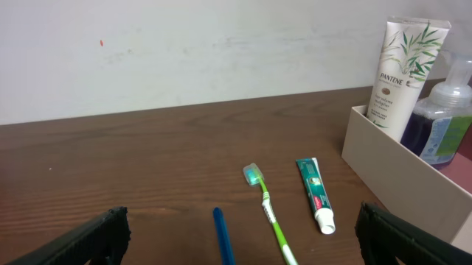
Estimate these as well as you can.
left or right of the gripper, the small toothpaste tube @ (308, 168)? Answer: My answer: right.
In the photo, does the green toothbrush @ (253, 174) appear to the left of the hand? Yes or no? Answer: no
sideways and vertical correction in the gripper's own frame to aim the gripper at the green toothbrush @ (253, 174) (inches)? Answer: The in-plane displacement from the gripper axis to the green toothbrush @ (253, 174) amounts to 0.9 inches right and 5.6 inches down.
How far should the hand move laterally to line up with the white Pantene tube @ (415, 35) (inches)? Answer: 7.6 inches right, more or less.
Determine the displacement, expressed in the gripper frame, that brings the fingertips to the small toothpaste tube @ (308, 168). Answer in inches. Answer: You'd move 4.1 inches right, 5.2 inches down and 8.9 inches forward.
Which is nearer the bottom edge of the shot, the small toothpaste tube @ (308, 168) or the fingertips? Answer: The fingertips are closer to the bottom edge than the small toothpaste tube @ (308, 168).
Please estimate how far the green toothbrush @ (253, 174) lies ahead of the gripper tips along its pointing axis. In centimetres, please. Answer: Looks like 22.8 centimetres.
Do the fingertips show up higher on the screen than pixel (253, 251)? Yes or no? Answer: Yes.
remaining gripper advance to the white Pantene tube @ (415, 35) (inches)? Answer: The white Pantene tube @ (415, 35): 8.2 inches.
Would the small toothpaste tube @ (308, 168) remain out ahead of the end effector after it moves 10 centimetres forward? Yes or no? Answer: yes
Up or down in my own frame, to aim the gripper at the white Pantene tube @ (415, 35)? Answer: In the tool frame, pointing straight at the white Pantene tube @ (415, 35) requires the gripper to move up.
